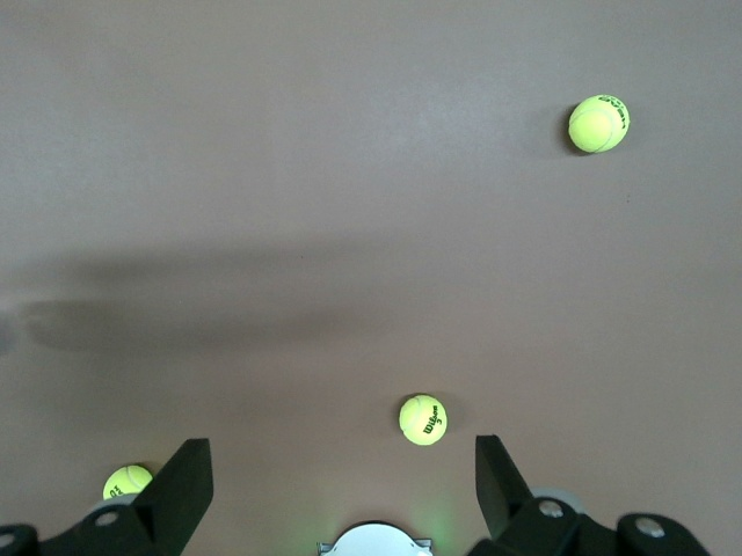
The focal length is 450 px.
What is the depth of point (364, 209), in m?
0.610
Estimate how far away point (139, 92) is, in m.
0.581
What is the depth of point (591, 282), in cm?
62.5
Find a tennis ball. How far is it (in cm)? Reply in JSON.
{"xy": [598, 121], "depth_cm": 52.2}
